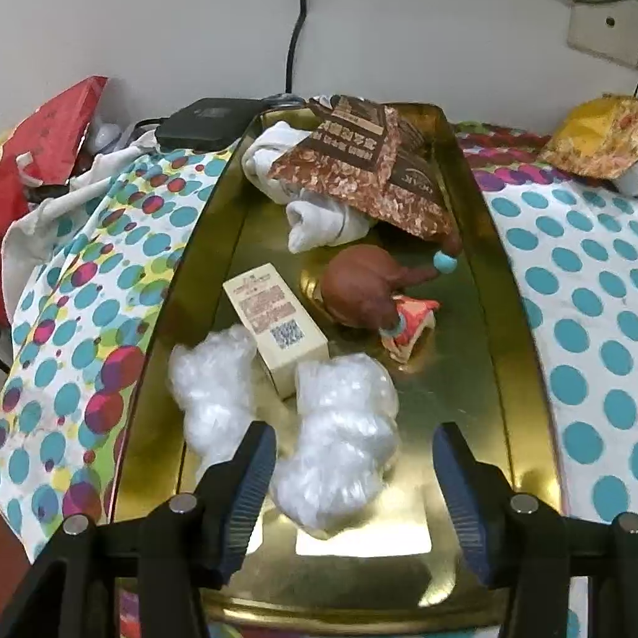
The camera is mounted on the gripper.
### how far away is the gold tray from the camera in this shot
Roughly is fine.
~5 inches.

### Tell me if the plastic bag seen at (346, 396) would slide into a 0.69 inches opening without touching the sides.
No.

